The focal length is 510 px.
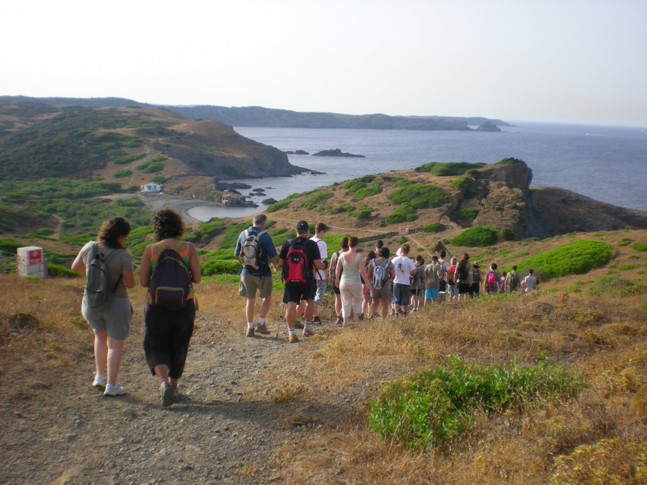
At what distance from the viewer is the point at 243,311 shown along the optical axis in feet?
29.7

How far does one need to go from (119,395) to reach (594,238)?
2600 cm

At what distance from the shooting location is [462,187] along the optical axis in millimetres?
44969

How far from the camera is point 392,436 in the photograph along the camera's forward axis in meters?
3.69

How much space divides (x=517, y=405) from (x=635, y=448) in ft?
3.40

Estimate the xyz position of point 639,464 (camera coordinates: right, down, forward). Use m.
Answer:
(1.80, 1.27, 2.91)

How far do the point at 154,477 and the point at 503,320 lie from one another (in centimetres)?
544

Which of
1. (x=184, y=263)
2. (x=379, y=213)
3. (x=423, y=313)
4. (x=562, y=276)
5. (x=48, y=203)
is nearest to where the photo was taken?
(x=184, y=263)

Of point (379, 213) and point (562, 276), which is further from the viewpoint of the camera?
point (379, 213)

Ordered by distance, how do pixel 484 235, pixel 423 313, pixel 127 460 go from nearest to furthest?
pixel 127 460 < pixel 423 313 < pixel 484 235

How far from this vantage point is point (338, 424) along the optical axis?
4.20 m

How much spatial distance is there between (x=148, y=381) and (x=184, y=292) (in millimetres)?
1430

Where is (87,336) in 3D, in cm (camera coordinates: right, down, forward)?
(-294, 117, 637)

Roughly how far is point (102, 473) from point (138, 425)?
27.9 inches

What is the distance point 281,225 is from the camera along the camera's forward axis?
45.0 m

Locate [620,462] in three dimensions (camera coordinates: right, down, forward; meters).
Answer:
(1.72, 1.28, 2.96)

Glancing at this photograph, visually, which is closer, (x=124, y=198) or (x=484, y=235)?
(x=484, y=235)

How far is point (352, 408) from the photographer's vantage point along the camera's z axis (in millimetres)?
4426

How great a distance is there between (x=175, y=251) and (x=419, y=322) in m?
3.80

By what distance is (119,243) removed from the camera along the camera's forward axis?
4.60 meters

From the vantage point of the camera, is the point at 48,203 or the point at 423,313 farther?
the point at 48,203

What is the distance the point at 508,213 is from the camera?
131 feet

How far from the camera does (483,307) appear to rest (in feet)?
27.2
